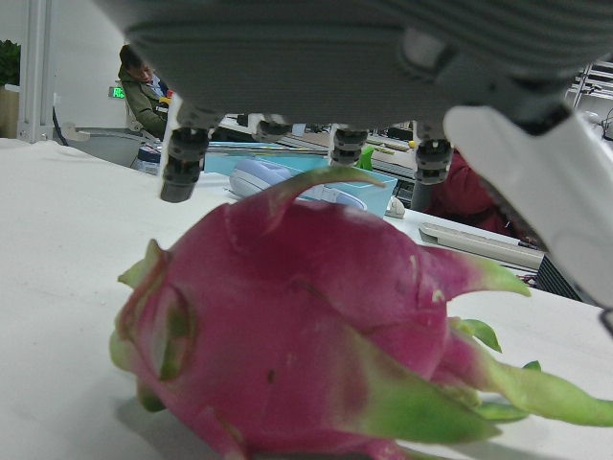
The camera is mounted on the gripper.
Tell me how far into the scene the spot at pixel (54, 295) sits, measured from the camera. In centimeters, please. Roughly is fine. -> Roughly 26 cm.
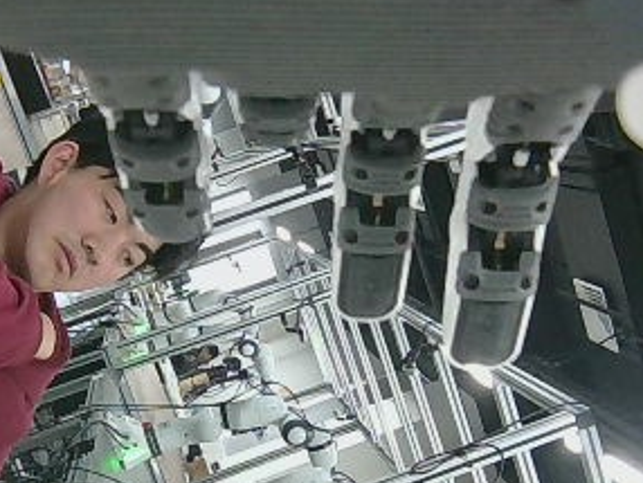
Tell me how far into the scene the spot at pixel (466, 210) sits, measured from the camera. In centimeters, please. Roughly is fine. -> Roughly 20 cm.
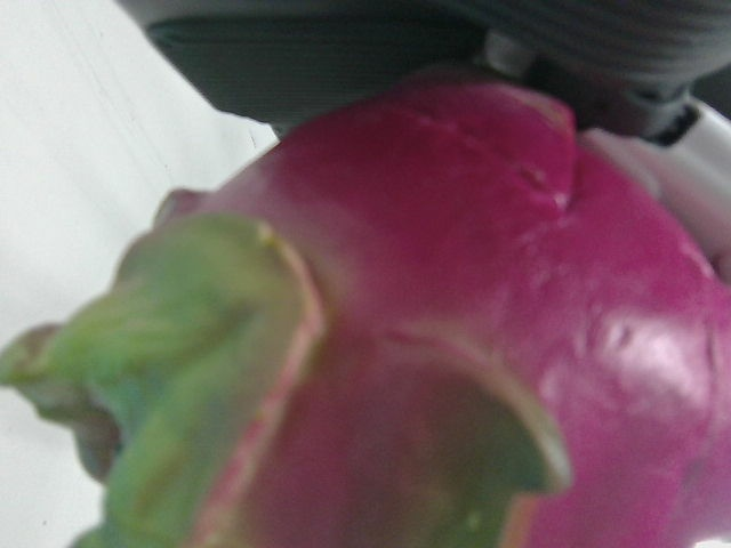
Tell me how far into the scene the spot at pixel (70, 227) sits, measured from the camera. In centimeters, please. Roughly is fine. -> Roughly 37 cm.
